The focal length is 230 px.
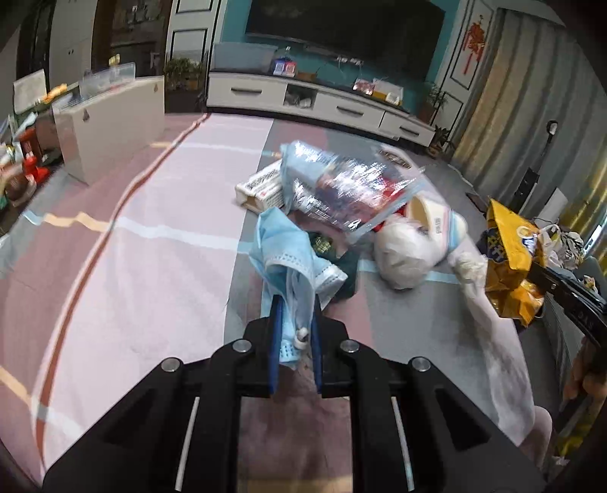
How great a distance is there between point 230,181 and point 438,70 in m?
2.577

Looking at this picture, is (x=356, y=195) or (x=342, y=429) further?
(x=356, y=195)

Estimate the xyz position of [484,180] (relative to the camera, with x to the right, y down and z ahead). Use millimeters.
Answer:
(1972, -655, 1751)

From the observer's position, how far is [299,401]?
13.6 cm

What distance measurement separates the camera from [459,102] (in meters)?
1.734

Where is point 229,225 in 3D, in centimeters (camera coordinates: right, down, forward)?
(-6.8, -2.0, 23.9)

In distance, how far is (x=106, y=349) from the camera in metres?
0.122

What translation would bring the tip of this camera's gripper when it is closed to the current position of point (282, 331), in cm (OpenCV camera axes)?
(-0.5, 0.3, -3.5)

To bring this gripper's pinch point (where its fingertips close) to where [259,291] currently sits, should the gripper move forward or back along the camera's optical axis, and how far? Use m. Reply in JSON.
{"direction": "forward", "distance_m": 0.062}

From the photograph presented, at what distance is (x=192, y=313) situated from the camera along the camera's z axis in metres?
0.166

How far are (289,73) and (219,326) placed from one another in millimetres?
1898

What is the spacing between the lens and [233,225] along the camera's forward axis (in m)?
0.240

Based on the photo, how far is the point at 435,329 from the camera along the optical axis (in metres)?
0.197

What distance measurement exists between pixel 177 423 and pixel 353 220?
21.9 centimetres

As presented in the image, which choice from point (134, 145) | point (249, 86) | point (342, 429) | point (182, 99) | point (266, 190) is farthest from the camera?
point (249, 86)

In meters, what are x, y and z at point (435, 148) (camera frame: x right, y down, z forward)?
(1.530, -1.033, 2.035)

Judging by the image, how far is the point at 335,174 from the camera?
0.227m

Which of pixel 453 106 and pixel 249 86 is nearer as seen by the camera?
pixel 249 86

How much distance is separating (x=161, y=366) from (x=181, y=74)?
2.092m

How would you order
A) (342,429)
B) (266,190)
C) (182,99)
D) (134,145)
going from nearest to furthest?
(342,429)
(266,190)
(134,145)
(182,99)

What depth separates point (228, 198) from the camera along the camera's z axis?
268mm

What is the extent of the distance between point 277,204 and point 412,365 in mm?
225

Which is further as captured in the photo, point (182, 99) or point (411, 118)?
point (411, 118)

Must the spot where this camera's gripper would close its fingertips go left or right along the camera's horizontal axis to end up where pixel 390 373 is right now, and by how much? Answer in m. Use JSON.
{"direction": "right", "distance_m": 0.032}

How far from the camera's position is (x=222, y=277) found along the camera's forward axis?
0.194m

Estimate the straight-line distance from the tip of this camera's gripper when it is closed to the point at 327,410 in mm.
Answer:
88

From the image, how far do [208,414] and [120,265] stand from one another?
0.630 ft
